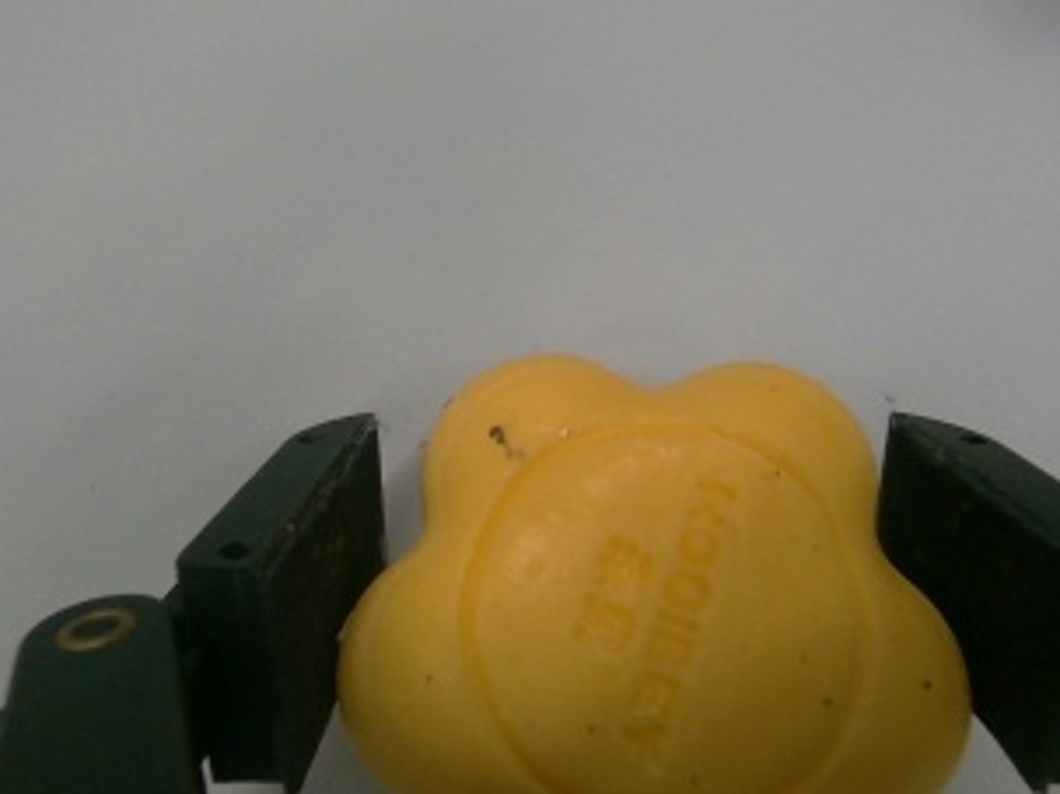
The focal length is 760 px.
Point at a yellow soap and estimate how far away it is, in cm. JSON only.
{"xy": [655, 662], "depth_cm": 7.0}
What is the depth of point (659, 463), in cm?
7.7
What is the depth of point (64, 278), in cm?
12.2
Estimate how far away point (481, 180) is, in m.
0.130
